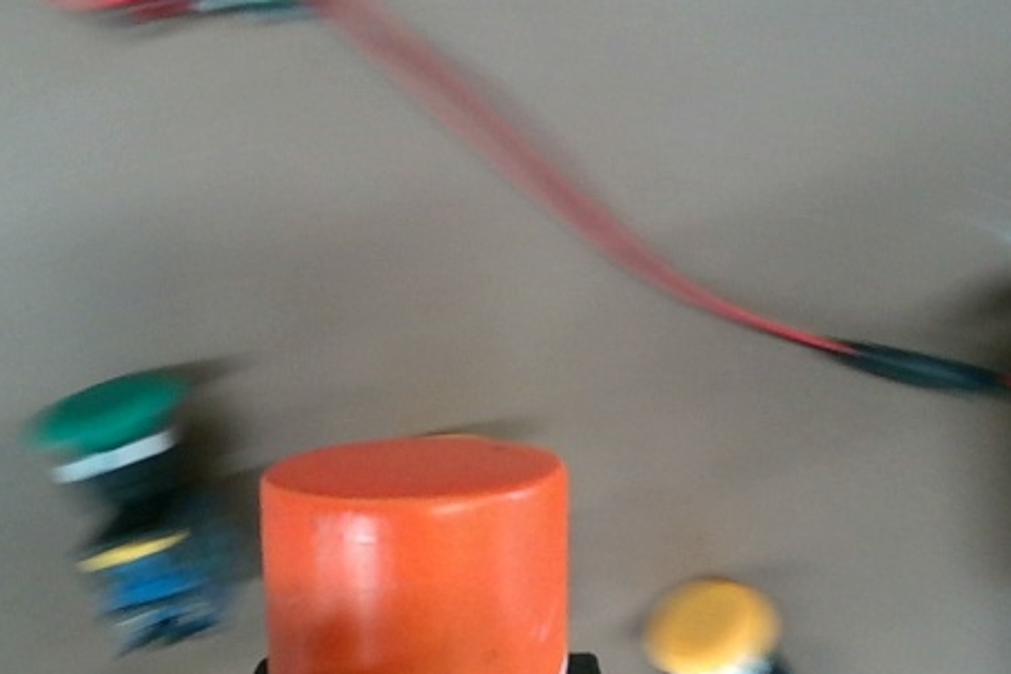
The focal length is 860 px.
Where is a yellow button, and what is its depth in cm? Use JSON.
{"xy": [710, 630], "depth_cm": 28.2}
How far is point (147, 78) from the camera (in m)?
0.237
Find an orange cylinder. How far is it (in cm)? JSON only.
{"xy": [415, 553], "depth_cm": 11.1}
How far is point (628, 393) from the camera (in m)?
0.276
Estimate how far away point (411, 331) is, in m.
0.265
